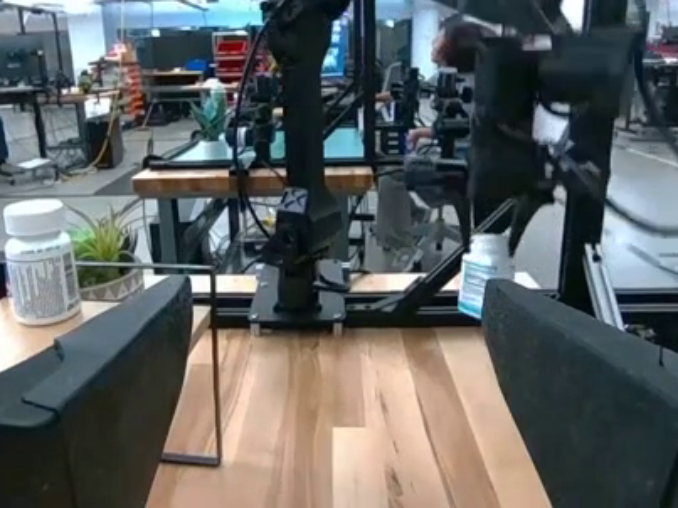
**Sideways adjustment for the white cap in millimetres? Just the number. Count right as positive.**
-215

**How far across, left or right, is the white-capped medicine bottle @ (44, 281) from the jaws in millimetres? Just the number. Count right as positive.**
-210

**Does the TCP fall short of the white cap after 400 mm along its heading? Answer yes or no.**
No

**How far forward, along the gripper's axis, is the white-capped medicine bottle @ (44, 281) from the tips of the jaws in millimetres? Just the number.**
281

